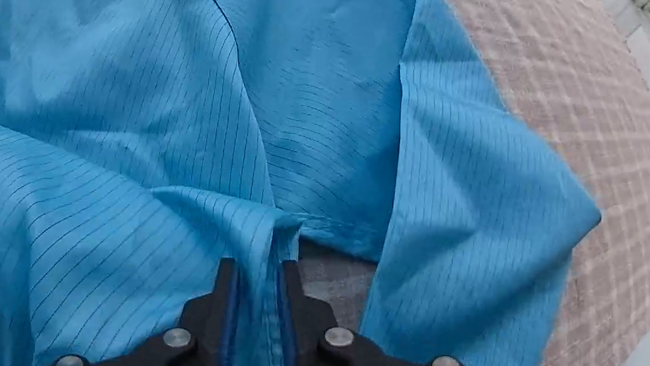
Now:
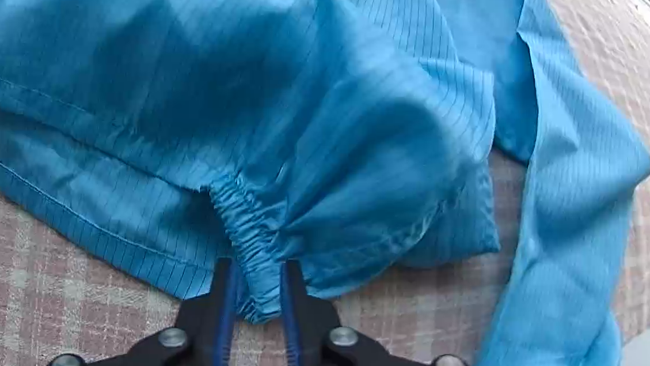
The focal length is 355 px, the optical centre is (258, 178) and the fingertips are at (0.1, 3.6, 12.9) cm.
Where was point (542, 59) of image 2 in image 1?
[421, 107]
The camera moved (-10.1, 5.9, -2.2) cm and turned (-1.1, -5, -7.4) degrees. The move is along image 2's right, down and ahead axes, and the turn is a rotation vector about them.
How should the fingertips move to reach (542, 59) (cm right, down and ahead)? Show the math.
Same point in image 1: (421, 107)
Lens distortion: too large to triangulate
Depth ≈ 18.1 cm
Right of the camera ≈ 20.2 cm
Down from the camera ≈ -8.4 cm
From the fingertips = (right, down, depth) - fingertips = (20.2, -8.4, 18.1) - (0.1, 3.6, 12.9) = (20.1, -12.0, 5.2) cm
Would the fingertips close on that exact spot? no
